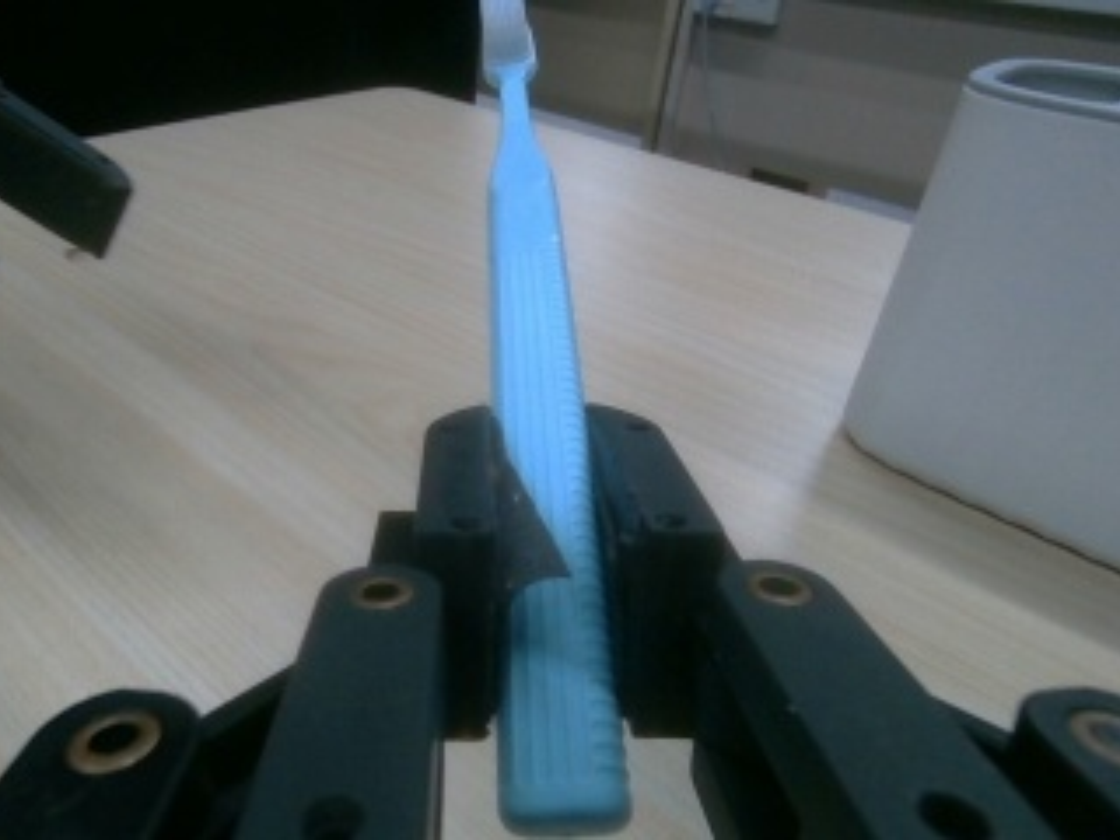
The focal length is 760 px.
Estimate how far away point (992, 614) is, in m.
0.20
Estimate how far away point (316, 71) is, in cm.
144.0
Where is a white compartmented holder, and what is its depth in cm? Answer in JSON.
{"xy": [1034, 390], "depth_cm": 20.2}
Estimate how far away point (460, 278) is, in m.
0.34
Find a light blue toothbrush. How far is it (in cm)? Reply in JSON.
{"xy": [565, 778], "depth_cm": 7.0}
